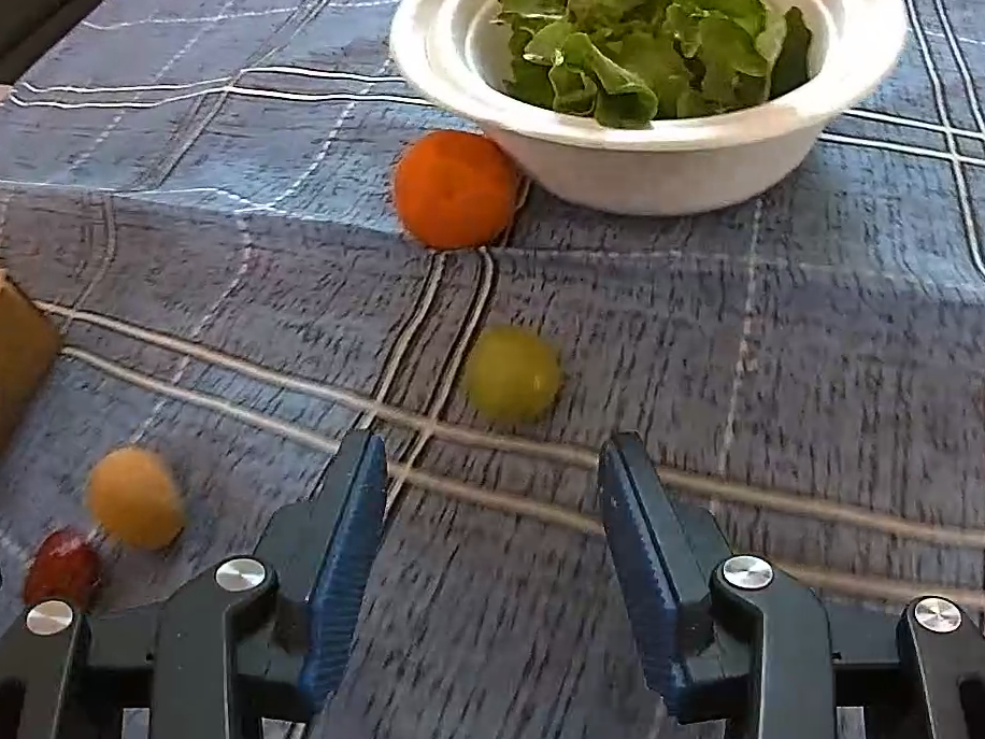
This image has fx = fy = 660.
Tap the green grape at 510,370 on its right side, camera view. Does the green grape at 510,370 end up closer or farther, relative to the tan round fruit at 133,501?
closer
Where would you grab the tan round fruit at 133,501, its left or right side, to pull it out toward the nearest side edge of the image?
left
Picture a shutter sliding up over the image from the bottom. Which gets covered first: the orange fruit at 456,185 or the tan round fruit at 133,501?
the tan round fruit
